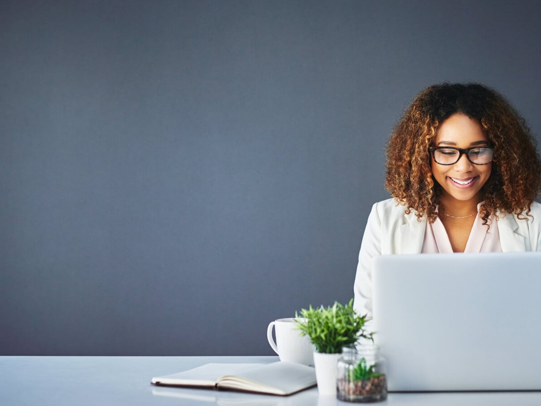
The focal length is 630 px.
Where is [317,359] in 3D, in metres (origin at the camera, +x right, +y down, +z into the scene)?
(0.08, 0.27, 1.08)

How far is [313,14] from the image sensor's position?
3.43 metres

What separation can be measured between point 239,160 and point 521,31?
64.4 inches

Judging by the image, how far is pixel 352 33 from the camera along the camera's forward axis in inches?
134

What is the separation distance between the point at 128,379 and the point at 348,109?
240cm

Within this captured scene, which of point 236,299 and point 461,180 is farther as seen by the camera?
point 236,299

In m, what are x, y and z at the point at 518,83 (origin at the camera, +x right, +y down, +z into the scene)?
(1.30, -0.63, 3.27)

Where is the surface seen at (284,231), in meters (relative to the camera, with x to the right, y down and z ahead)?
(0.07, 0.15, 3.39)

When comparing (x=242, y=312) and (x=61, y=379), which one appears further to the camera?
(x=242, y=312)

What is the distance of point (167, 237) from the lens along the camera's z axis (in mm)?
3444

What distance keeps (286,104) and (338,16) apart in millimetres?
556

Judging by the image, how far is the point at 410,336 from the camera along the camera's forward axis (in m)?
1.06

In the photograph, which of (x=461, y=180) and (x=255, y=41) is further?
(x=255, y=41)

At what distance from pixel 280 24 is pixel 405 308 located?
2647 millimetres

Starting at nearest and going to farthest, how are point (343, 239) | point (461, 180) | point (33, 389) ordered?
point (33, 389)
point (461, 180)
point (343, 239)

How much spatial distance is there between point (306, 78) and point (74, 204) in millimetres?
1446

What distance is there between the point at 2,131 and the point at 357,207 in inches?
78.7

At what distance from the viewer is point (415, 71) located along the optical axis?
3.36 m

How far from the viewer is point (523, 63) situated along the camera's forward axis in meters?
3.27

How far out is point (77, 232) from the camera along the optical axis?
11.4ft

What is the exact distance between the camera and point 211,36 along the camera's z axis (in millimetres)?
3470

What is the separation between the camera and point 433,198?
78.6 inches

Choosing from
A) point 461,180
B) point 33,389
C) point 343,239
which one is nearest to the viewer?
point 33,389
